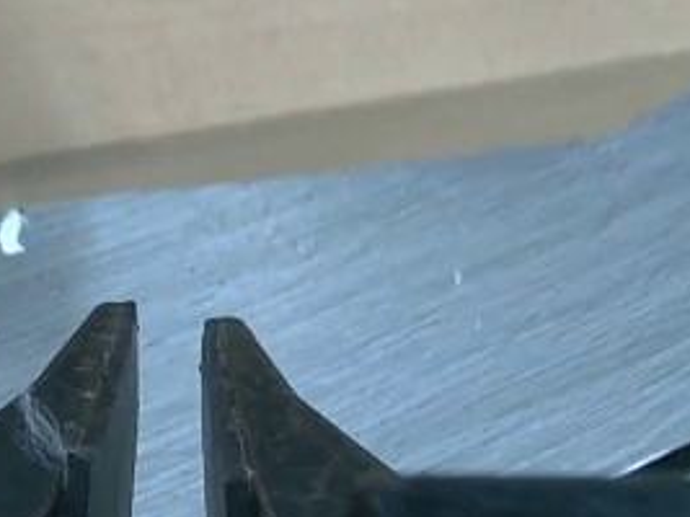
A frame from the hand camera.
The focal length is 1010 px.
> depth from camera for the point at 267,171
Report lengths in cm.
Depth: 22.0 cm.
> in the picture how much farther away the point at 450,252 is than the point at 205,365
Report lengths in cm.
12.3 cm behind.
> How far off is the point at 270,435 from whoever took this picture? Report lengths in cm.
Somewhere near 9.6 cm.
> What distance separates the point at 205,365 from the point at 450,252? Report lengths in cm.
About 13.1 cm.
